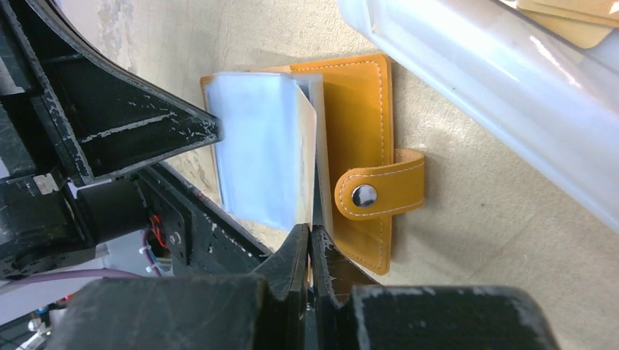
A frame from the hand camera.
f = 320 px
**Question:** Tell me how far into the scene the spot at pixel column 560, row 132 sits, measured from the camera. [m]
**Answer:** 0.074 meters.

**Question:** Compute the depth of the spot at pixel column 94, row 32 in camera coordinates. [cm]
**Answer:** Around 37.1 centimeters.

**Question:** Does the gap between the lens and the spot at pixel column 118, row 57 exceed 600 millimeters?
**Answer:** No.

